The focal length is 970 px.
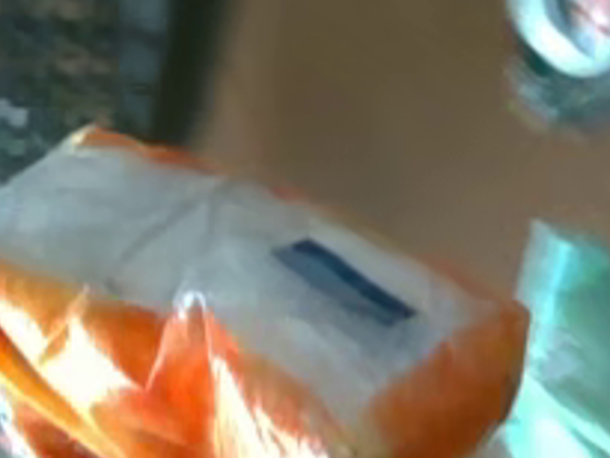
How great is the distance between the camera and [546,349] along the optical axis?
196 millimetres

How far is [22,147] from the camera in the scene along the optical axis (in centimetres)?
62.5

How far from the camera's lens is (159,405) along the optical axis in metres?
0.074

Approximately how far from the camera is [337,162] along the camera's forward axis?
16.34 inches

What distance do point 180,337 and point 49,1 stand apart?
523mm

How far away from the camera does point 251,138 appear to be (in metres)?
0.541

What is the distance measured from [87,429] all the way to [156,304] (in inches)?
0.55

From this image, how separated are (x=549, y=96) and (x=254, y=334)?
16.9 cm

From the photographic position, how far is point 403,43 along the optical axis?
1.168 ft

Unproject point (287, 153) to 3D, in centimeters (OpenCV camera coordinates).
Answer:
(-0.9, -3.7, 47.7)

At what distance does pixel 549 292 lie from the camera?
20.1 cm

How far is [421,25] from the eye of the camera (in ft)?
1.125

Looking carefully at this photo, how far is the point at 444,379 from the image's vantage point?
0.220 ft

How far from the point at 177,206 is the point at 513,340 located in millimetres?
30

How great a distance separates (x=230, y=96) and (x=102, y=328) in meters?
0.519

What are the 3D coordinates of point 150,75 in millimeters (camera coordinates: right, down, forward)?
(-98, -97, 616)

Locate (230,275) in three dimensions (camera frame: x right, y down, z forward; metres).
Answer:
(-0.006, 0.004, 0.074)
